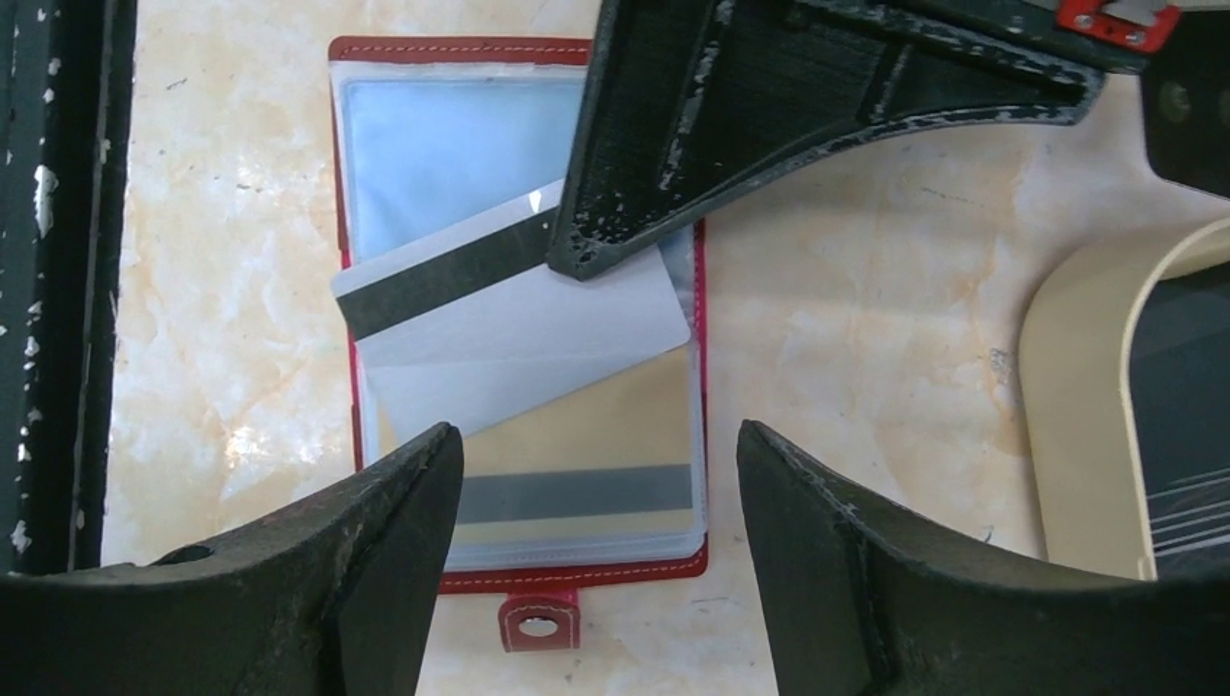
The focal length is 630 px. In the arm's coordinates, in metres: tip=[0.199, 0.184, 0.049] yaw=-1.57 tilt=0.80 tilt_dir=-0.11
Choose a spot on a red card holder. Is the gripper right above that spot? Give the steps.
Red card holder: at (540, 612)
Spot straight below the gripper: (589, 419)
Offset right in the image ≈ -0.013 m
Offset up in the image ≈ -0.045 m
Image right, in the arm's axes = (cos(yaw), sin(yaw)) = (cos(-1.57), sin(-1.57)) = (0.001, -1.000)
Image up, in the arm's axes = (-sin(yaw), cos(yaw)) = (1.000, 0.001)
Move = offset right · image right + offset up · image up = -0.013 · (0.001, -1.000) + (-0.045) · (1.000, 0.001) = (-0.045, 0.013) m
Goal = tip + move = (0.199, 0.184) + (-0.045, 0.013) = (0.154, 0.197) m
Length of the move = √((-0.045)² + 0.013²) = 0.047 m
Lined up (within 0.02 m)? 0.047 ≥ 0.02, so no
